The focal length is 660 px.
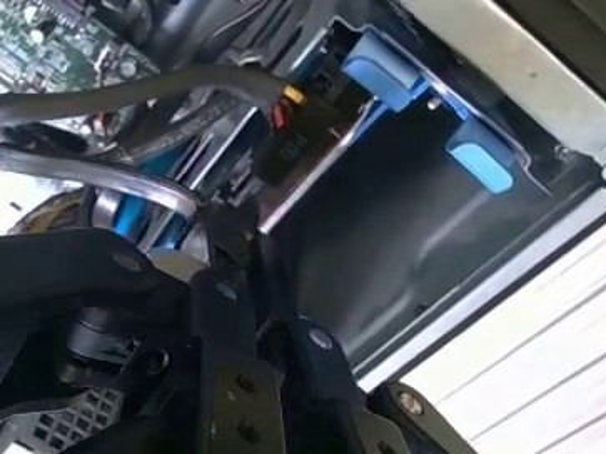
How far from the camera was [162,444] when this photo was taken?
81 mm

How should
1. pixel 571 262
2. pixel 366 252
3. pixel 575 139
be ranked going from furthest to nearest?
pixel 571 262 → pixel 366 252 → pixel 575 139

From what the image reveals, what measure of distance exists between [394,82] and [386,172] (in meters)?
0.11

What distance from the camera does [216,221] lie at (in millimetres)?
142

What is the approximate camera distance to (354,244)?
244 mm

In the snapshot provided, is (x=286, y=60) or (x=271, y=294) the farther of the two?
(x=286, y=60)

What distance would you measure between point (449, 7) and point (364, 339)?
10.3cm

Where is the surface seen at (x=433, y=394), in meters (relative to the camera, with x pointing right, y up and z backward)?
(0.080, -0.105, -0.417)

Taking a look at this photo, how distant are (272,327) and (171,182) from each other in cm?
4.6

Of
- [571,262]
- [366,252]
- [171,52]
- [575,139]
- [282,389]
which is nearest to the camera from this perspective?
[282,389]

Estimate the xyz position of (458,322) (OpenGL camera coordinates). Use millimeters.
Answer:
(39, -25, -173)

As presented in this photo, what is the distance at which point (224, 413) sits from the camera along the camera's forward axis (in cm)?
8.1

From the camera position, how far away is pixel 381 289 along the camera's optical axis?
0.700 feet

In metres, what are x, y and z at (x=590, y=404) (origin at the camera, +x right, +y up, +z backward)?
(0.171, -0.108, -0.415)

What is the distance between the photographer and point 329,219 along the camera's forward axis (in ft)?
0.88

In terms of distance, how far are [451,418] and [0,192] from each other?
0.30 metres

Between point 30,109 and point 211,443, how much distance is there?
99 mm

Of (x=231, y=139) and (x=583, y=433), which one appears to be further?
(x=583, y=433)

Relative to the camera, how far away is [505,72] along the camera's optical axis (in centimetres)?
13.9

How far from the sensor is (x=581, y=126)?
0.475 feet

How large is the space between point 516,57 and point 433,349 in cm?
7.7

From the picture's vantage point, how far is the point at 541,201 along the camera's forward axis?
0.562 ft
